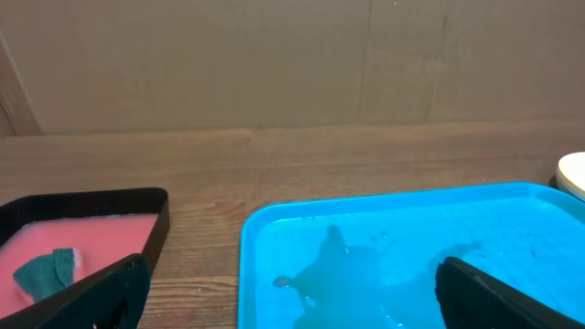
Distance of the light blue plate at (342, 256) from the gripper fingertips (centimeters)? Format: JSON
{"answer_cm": 23.2}
